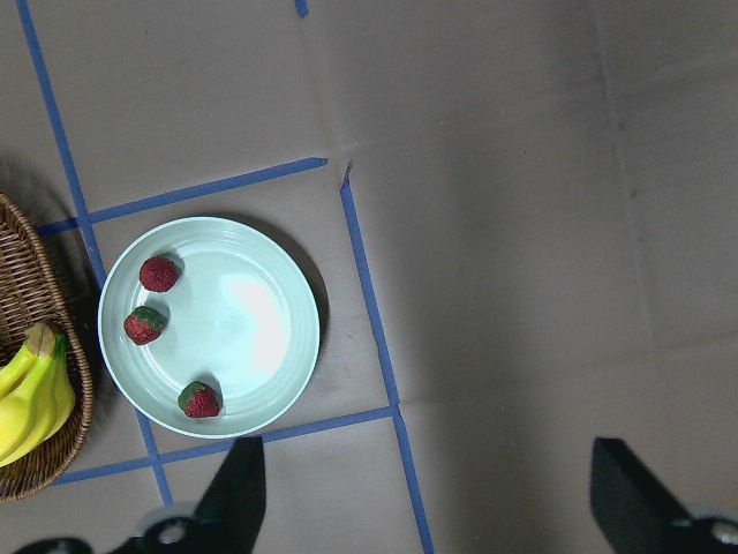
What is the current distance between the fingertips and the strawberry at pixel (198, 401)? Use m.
0.365 meters

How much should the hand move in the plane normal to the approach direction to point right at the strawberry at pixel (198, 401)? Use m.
0.177 meters to the left; 0.134 meters down

